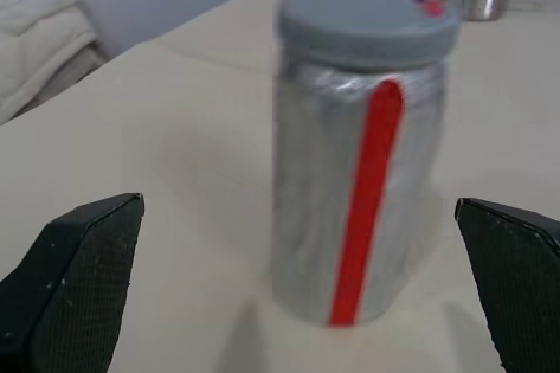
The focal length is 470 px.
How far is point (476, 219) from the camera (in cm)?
9.6
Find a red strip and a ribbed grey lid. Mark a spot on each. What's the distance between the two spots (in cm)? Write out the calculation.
Red strip: pixel (386, 102), depth ~ 12.1 cm
Ribbed grey lid: pixel (345, 25), depth ~ 11.8 cm
Offset across the image ~ 2.2 cm
Depth offset = 12.1 - 11.8 = 0.3 cm
Distance = sqrt(offset across the image**2 + depth offset**2) = sqrt(2.2**2 + 0.3**2) = 2.2 cm
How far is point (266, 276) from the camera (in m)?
0.188
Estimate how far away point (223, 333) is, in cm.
16.8
